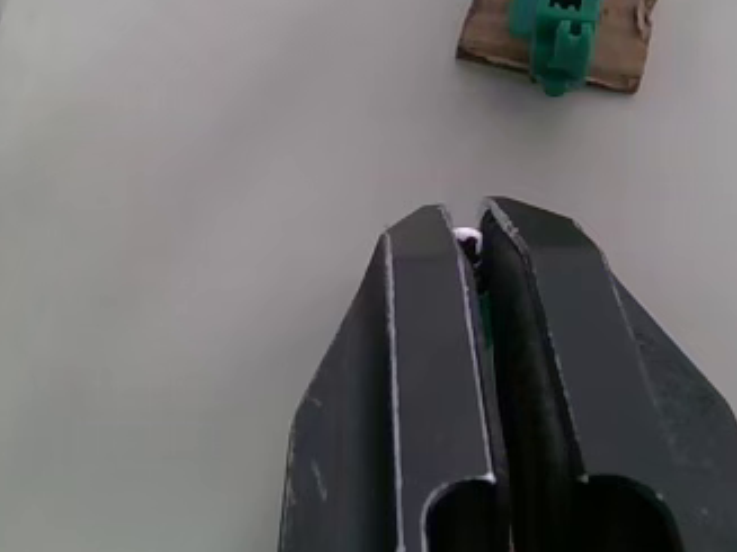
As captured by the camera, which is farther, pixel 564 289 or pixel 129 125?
pixel 129 125

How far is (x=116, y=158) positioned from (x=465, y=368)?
7.4 cm

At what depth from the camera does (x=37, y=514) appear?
0.109 meters

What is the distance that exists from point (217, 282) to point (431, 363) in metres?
0.055

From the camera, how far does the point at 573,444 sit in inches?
2.47

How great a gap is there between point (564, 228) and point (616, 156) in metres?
0.036

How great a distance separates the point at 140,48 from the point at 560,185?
6.5 centimetres

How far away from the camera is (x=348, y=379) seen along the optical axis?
69 millimetres

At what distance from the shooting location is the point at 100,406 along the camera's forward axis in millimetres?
113

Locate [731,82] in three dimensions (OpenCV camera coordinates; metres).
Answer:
(0.050, -0.026, 0.119)

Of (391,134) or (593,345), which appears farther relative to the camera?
(391,134)

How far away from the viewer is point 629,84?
11.9cm

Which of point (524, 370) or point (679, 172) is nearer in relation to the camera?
point (524, 370)

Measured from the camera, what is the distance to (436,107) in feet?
0.405

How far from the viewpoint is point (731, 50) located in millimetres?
120

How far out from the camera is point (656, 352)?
7.0 cm

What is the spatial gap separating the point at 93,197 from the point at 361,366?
0.067m

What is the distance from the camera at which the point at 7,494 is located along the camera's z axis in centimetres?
11.1

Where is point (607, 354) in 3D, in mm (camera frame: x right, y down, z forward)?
(18, 6, 68)

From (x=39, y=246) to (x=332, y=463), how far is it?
0.242 feet

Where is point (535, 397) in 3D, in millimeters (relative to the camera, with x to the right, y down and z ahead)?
(13, 9, 69)
